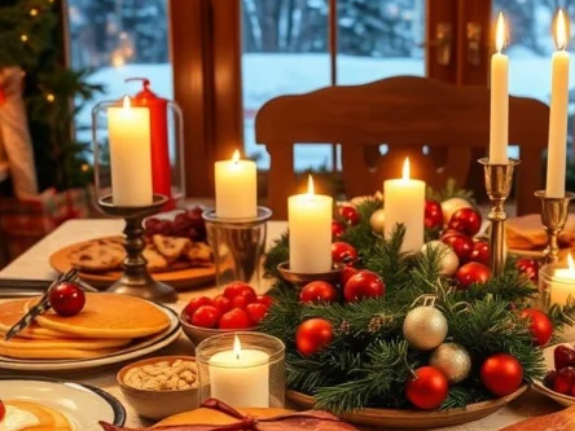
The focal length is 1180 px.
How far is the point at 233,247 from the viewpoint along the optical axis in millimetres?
1633

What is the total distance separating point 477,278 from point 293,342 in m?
0.24

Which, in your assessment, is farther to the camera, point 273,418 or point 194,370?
point 194,370

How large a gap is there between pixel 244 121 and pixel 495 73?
218 cm

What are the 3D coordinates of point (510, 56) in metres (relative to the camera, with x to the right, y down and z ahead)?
(0.65, -0.46, 3.42)

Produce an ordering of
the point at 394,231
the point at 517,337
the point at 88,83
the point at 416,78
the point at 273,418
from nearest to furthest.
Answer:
1. the point at 273,418
2. the point at 517,337
3. the point at 394,231
4. the point at 416,78
5. the point at 88,83

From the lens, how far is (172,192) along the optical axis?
6.43ft

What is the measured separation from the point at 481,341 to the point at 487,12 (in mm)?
2274

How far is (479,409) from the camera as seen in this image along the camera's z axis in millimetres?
1182

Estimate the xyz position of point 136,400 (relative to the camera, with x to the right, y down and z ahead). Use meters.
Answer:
(-0.15, 0.19, 1.21)

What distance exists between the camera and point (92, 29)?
11.4ft

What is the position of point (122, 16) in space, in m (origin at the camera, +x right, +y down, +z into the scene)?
(-0.47, -0.57, 3.47)

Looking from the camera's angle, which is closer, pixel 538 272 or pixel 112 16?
pixel 538 272

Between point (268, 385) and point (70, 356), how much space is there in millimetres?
321

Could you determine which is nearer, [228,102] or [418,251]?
[418,251]

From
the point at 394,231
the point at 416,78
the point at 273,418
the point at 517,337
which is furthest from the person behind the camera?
the point at 416,78

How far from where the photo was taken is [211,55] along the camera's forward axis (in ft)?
11.3

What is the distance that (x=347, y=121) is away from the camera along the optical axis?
2299 millimetres

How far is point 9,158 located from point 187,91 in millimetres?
567

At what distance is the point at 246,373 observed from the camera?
3.76ft

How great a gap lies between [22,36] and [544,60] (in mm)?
1451

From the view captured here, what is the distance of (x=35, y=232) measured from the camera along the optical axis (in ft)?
10.4

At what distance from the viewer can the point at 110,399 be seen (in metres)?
1.22
